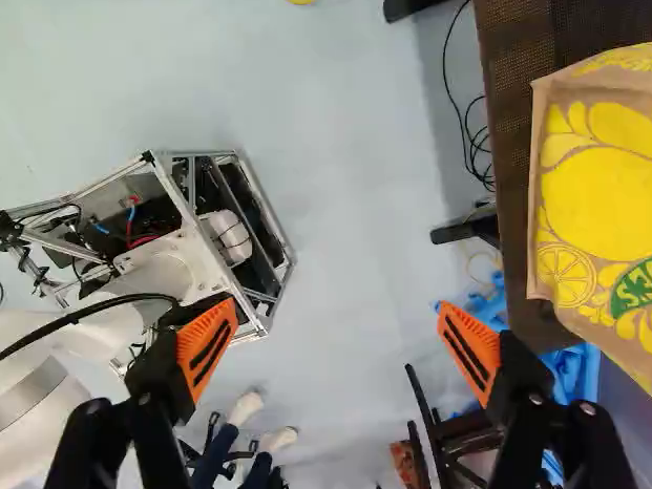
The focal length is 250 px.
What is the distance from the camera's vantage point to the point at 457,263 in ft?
3.88

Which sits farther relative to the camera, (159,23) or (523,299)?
(159,23)

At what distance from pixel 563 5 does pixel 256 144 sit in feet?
3.20

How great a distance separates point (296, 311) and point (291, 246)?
0.37 m

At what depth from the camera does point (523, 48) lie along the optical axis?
39.1 cm

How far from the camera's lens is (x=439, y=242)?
1.13 metres

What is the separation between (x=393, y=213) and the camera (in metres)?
1.13

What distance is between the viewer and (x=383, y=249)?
3.893 feet

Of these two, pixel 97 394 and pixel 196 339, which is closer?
pixel 196 339

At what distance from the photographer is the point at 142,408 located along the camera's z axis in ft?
0.33

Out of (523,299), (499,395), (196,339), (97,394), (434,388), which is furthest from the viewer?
(97,394)

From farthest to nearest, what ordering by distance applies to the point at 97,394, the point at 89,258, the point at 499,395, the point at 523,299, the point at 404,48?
the point at 97,394
the point at 404,48
the point at 89,258
the point at 523,299
the point at 499,395

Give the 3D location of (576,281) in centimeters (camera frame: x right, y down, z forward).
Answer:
(44.6, 6.7, 41.5)

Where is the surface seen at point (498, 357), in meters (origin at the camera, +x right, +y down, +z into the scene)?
(0.084, 0.055, 0.116)

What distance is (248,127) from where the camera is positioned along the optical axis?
41.69 inches

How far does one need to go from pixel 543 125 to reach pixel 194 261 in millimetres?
767

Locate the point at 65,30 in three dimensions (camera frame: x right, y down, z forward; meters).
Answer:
(-1.019, -0.837, 0.978)

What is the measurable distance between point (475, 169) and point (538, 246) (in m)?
0.69

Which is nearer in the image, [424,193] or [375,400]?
[424,193]

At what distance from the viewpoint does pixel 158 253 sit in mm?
629

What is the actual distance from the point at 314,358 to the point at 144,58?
1587 mm

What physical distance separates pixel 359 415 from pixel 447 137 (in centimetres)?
166.1

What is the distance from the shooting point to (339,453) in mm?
1714
